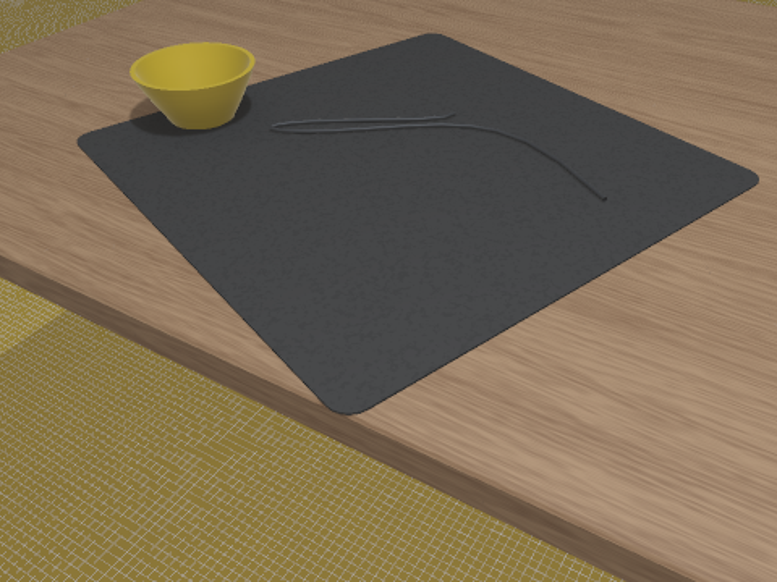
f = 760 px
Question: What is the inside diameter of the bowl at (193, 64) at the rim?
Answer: Around 9.6 centimeters

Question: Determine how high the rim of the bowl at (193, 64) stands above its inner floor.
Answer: Around 4.2 centimeters

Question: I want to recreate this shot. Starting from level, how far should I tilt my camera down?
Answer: Around 39 degrees

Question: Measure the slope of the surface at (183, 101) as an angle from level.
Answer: Around 64 degrees

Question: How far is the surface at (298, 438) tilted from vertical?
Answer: Around 90 degrees

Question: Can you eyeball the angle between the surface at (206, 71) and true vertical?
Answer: Around 28 degrees

